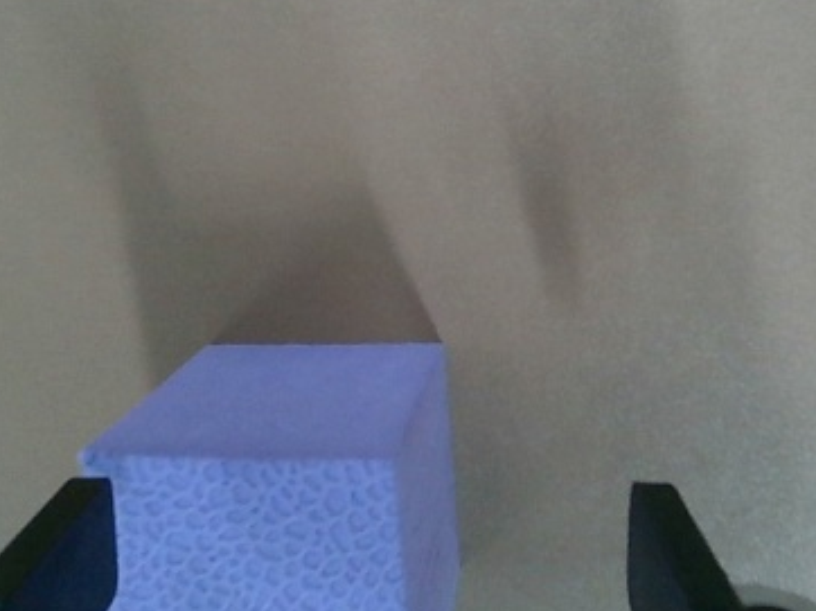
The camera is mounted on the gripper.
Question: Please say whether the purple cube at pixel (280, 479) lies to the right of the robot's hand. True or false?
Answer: False.

